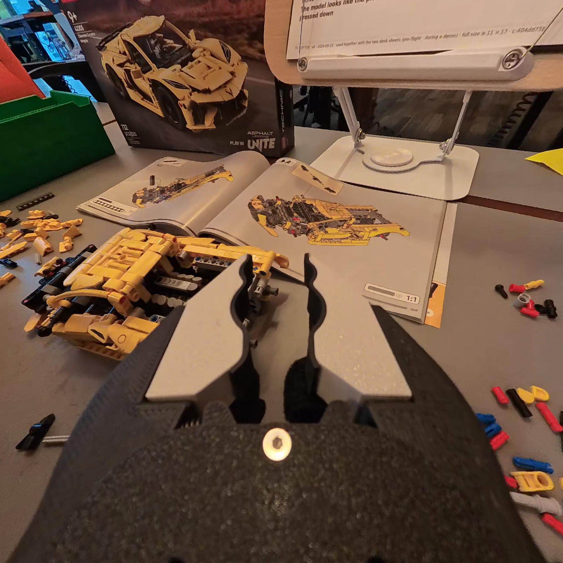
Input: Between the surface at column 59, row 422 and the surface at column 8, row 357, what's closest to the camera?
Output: the surface at column 59, row 422
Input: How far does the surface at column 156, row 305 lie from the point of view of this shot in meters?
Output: 0.206 m
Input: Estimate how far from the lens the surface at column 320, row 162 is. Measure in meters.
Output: 0.397 m
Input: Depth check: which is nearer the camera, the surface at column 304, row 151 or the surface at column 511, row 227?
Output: the surface at column 511, row 227
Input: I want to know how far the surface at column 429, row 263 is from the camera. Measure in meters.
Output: 0.236 m
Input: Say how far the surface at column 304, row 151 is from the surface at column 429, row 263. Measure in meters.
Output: 0.320 m
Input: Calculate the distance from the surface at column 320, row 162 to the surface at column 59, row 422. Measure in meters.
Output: 0.442 m
